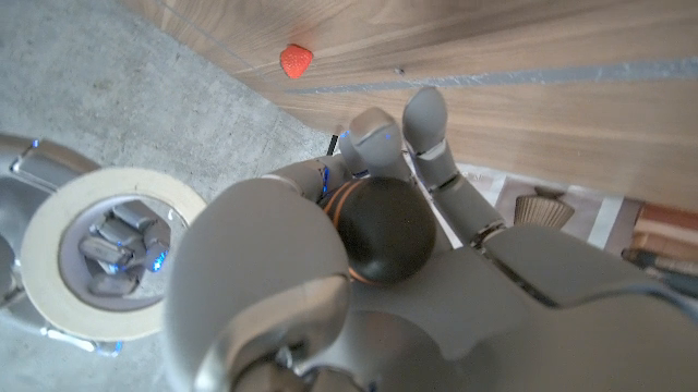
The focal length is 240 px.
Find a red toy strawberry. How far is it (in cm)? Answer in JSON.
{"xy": [295, 60], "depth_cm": 36.4}
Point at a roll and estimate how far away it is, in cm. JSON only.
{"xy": [105, 249], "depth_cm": 19.2}
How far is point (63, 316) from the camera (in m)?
0.16
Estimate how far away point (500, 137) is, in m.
0.34
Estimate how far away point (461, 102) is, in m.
0.31
